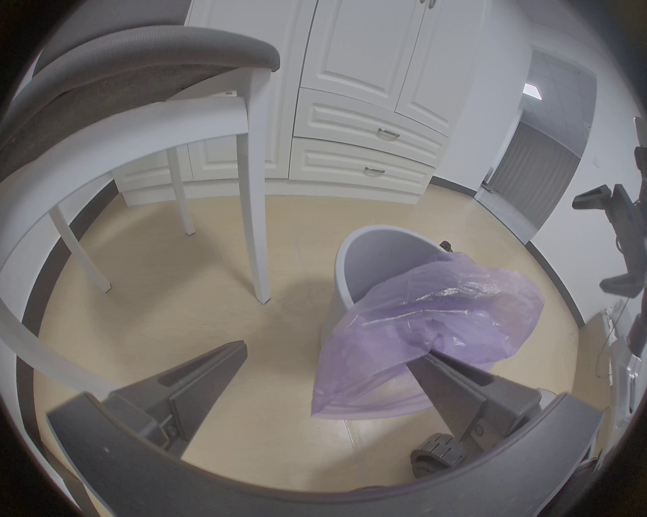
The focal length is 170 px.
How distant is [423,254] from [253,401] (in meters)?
0.41

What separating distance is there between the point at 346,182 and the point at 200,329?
0.79 m

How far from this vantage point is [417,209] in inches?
37.87

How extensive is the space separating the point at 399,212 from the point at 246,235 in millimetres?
834

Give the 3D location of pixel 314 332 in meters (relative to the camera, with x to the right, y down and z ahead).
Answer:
(-0.018, 0.161, 0.370)

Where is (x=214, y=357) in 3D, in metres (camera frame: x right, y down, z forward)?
(-0.051, 0.046, 0.068)

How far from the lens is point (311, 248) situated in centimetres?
55.7

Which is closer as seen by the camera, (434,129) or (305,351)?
(305,351)

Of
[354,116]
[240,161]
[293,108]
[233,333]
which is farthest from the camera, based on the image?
[354,116]

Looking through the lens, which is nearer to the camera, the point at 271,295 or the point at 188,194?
the point at 271,295

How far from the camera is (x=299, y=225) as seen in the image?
0.63 meters

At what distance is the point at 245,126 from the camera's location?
14.2cm

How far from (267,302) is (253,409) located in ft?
0.76

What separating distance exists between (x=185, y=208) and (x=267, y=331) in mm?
434

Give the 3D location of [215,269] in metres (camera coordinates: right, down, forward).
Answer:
(-0.291, 0.027, 0.430)

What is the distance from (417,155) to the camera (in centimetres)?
72.6

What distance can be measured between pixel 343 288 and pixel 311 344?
0.782 feet

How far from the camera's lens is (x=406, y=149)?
695mm

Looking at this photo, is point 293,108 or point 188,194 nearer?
point 293,108

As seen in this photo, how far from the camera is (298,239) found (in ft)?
1.89

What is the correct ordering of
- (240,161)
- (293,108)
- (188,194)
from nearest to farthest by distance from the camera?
(240,161) < (293,108) < (188,194)

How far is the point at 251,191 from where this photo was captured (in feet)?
0.65

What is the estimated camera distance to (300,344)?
0.34 metres
